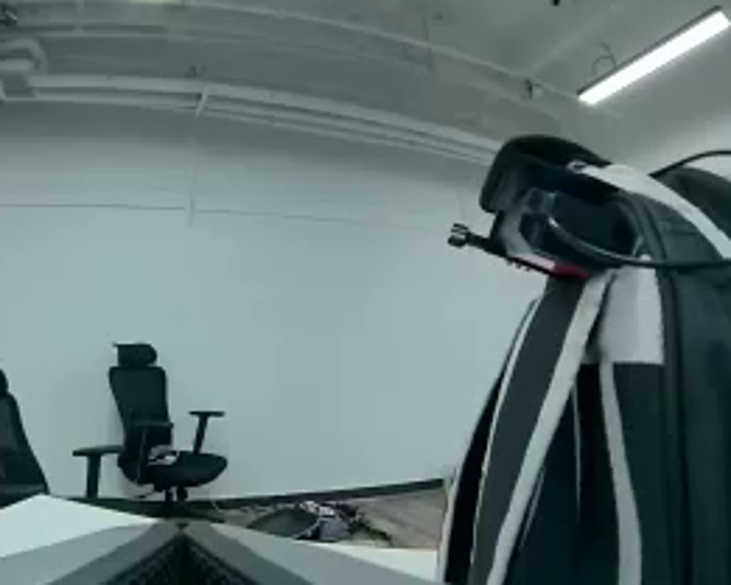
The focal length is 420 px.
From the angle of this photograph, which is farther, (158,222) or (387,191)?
(387,191)

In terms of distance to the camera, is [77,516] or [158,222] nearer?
[77,516]

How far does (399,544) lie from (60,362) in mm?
2396

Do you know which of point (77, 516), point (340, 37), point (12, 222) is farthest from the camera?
point (340, 37)

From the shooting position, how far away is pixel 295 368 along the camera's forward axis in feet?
9.884

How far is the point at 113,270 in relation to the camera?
2.420 m

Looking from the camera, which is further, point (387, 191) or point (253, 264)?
point (387, 191)

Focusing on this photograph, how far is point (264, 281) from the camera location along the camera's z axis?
9.775 feet

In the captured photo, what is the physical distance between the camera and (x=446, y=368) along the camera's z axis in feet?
12.212

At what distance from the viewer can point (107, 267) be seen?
2.403 metres

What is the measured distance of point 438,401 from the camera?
363.9 cm

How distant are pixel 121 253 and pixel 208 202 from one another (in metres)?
0.730

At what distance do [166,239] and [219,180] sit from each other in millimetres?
610

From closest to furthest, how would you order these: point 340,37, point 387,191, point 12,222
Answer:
point 12,222, point 340,37, point 387,191

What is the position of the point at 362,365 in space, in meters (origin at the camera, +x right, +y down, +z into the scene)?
(-0.009, 0.550, 3.304)

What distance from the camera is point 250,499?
2.715 metres

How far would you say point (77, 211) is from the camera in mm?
2338

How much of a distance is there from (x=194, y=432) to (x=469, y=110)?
3.746m

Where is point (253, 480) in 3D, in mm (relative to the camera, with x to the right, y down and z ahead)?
(-710, 1319, 2749)

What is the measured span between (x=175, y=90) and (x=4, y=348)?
2025mm

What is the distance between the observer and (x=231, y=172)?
2.974 meters

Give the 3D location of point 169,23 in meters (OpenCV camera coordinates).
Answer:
(-1.145, -1.835, 2.352)

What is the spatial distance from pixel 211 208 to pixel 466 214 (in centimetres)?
235.8
